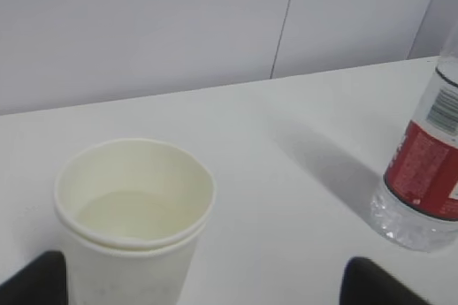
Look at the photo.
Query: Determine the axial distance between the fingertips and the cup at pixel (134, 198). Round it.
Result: 4 inches.
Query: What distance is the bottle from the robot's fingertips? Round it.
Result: 9 inches.
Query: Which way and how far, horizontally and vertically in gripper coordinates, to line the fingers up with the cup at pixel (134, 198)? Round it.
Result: Move 1 inch to the left and 1 inch down.
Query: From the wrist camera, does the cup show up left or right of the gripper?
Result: My answer: left.
